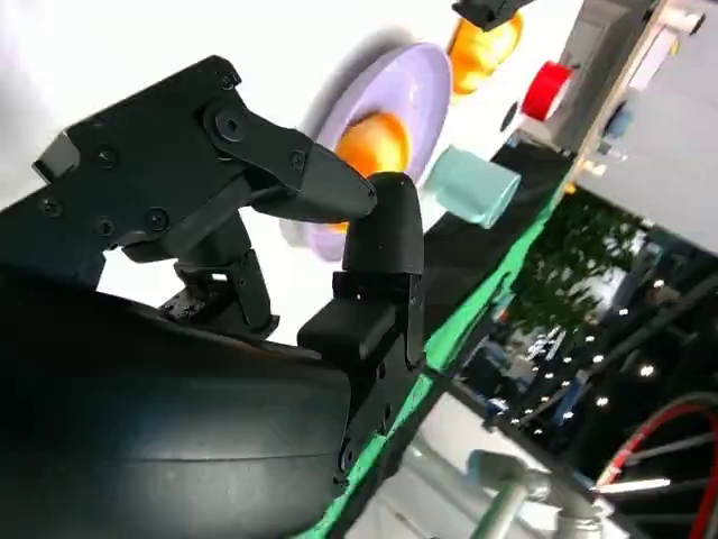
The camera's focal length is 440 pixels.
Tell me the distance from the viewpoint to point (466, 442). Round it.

Somewhere near 66 inches.

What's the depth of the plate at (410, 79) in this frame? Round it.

Around 14 inches.

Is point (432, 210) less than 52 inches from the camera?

Yes.

